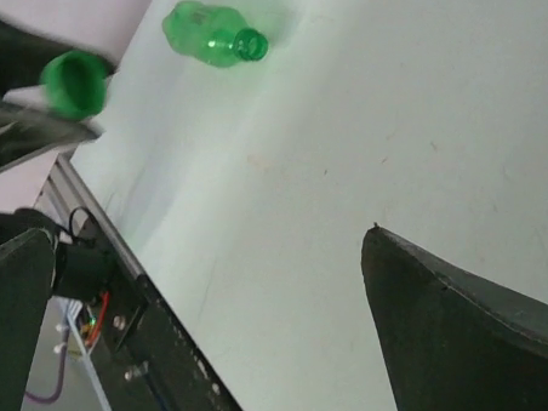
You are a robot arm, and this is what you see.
range to point 429,213 (cm): 35.4
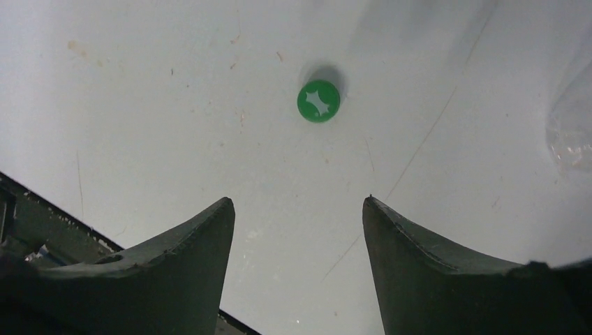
range to point 77,241 (cm): 31.5
